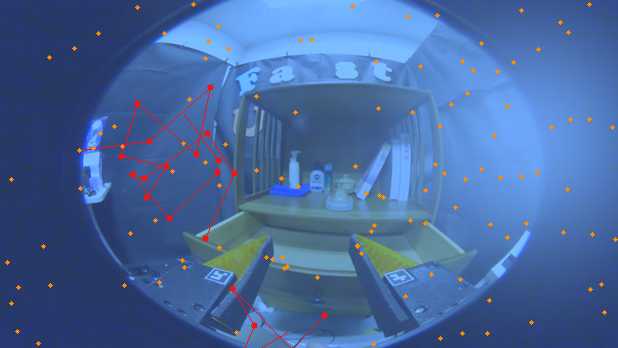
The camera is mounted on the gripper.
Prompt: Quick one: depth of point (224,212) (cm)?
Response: 110.8 cm

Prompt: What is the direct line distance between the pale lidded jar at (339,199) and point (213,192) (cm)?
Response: 104.9 cm

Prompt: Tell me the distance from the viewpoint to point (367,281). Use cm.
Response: 7.7 cm

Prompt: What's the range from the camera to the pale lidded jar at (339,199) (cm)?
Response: 40.6 cm

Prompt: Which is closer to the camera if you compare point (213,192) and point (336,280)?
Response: Point (336,280)

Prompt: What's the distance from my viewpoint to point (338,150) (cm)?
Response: 68.1 cm

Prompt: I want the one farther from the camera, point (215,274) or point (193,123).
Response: Point (193,123)

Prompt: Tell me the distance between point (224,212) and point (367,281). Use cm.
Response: 131.8 cm

